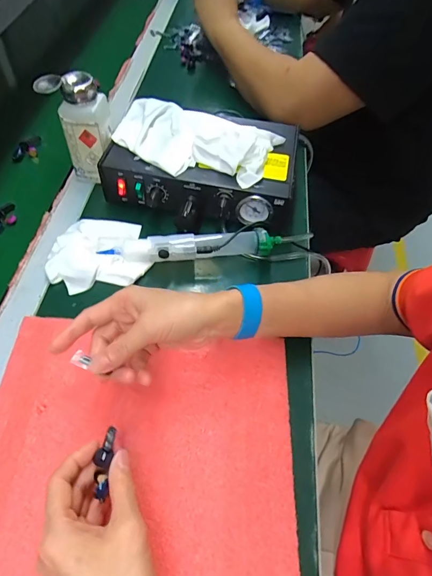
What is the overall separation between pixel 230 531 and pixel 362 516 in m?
0.118

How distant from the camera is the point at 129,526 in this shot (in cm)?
22.3

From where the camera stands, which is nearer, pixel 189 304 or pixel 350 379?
pixel 189 304

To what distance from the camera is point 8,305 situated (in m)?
0.389

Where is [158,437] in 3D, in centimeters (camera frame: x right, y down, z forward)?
(-5.1, 13.1, 31.4)

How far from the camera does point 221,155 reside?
44.2 centimetres

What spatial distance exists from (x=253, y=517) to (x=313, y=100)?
0.554 m

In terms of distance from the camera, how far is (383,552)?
0.269 metres

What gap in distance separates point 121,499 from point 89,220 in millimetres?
321

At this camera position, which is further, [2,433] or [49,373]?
[49,373]

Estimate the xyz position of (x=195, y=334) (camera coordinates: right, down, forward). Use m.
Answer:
(-0.017, 0.038, 0.291)

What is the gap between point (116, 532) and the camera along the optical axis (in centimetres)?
21.7

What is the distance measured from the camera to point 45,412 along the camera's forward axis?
31.6 centimetres

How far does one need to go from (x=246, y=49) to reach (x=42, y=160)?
0.359m

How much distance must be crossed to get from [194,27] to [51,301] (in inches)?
25.50

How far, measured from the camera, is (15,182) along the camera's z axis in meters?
0.537

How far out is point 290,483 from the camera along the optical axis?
0.987 feet

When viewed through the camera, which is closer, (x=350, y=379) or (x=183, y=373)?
(x=183, y=373)

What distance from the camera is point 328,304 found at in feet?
1.118

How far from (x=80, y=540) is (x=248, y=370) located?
7.81 inches

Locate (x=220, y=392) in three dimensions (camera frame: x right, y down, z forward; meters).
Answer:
(0.004, 0.099, 0.341)

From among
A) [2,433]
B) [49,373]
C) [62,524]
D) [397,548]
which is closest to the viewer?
[62,524]

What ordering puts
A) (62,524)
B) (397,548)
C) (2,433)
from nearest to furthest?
(62,524), (397,548), (2,433)
